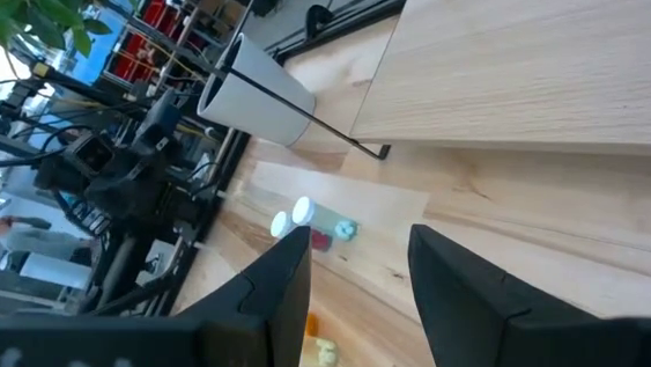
What's the camera's distance to the surface at <349, 162>? I need it in inches. Tell me briefly. Estimated at 17 in.
From where this photo was taken, how far away is the surface at <115, 64>? I need it in inches. Tell me briefly. Close to 169 in.
Estimate depth: the surface at <448, 349>. I need it in inches. Tell me briefly. Somewhere near 3 in.
Depth to the surface at <394, 235>, please. I need it in inches. Tell me briefly. Around 13 in.
Could you estimate how far the surface at <441, 88> is from the camera? I need it in inches. Tell me briefly. 11 in.
Find out if the surface at <291, 186> is farther than 14 in from the camera
Yes or no? yes
Please verify whether the lens is less than 6 in from the surface at <352, 229>. Yes or no? no
